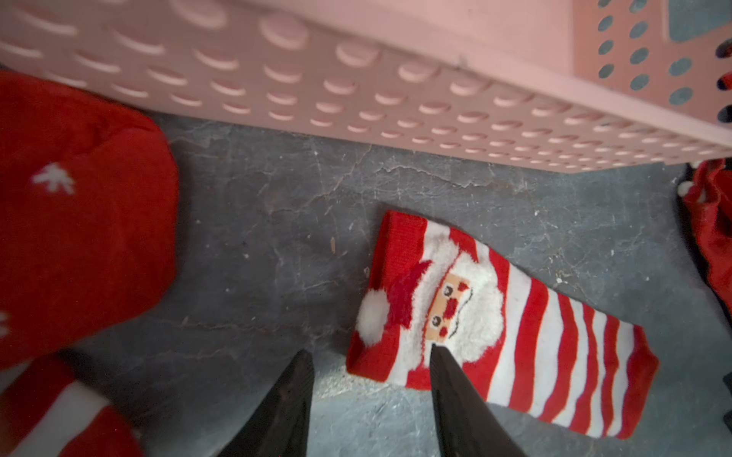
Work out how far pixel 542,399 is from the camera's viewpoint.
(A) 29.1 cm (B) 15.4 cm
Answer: (B)
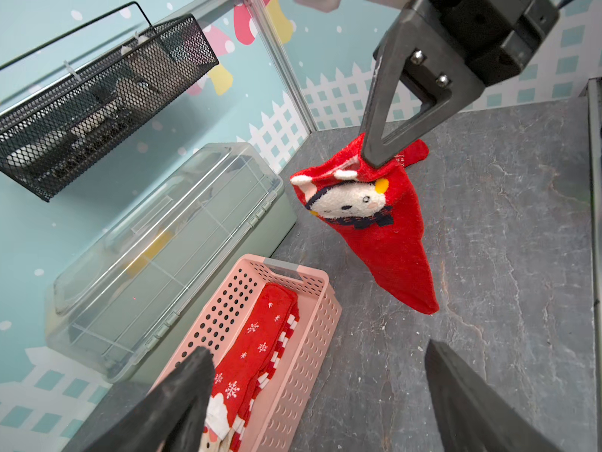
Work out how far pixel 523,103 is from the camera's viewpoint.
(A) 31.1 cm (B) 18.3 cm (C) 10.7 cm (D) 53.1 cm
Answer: (D)
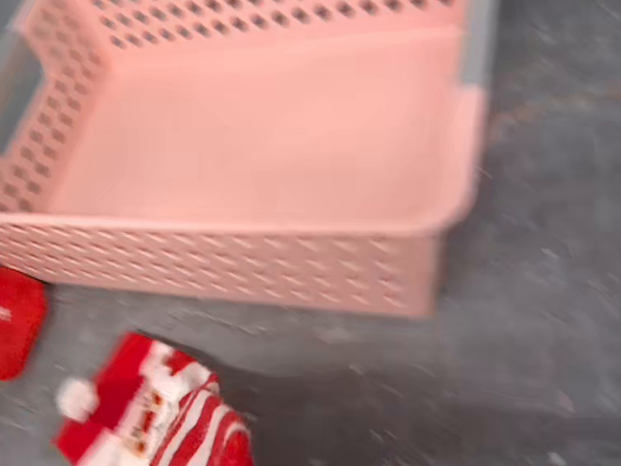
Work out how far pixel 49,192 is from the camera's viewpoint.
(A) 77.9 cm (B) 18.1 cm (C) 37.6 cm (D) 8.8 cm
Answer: (C)
